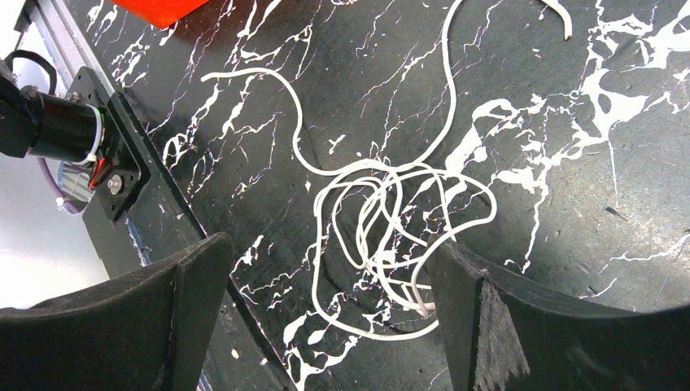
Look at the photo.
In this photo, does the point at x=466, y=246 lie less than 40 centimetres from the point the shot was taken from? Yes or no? Yes
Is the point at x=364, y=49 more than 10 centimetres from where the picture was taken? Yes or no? Yes
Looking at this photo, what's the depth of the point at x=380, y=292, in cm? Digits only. 21.1
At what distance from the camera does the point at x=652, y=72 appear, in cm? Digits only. 15.8
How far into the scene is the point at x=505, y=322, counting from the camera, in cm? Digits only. 7.9
